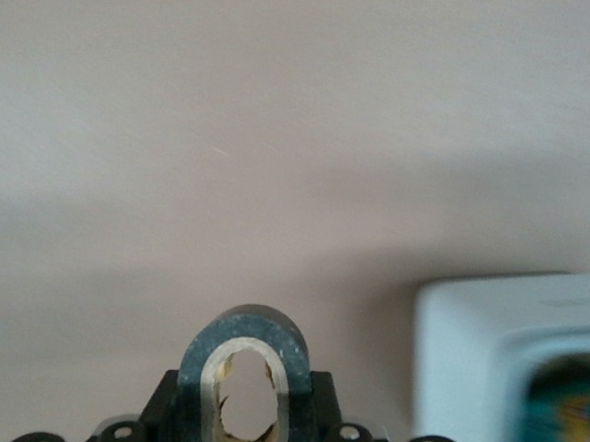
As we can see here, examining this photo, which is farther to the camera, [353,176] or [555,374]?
[353,176]

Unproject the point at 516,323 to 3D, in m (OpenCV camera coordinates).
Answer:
(0.112, 0.052, 0.229)

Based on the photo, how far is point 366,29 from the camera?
11.84 inches

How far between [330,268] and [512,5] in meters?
0.212

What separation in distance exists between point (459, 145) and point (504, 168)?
3.7cm

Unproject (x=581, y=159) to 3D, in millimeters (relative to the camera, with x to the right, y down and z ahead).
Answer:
(201, -43, 327)

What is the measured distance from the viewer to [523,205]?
327mm

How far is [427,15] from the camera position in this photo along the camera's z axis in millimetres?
303

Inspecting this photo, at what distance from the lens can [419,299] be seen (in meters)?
0.330

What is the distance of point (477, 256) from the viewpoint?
32.9 centimetres

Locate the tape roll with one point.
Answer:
[244,417]

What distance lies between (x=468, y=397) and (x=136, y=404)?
0.748 ft

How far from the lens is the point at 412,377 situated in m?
0.337

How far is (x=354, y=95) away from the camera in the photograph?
306 mm

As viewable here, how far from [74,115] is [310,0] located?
0.556 ft

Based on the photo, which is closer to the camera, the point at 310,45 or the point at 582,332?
the point at 582,332

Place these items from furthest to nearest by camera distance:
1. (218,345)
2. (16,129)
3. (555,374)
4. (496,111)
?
(496,111)
(16,129)
(555,374)
(218,345)

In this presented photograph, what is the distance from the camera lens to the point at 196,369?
0.141 meters
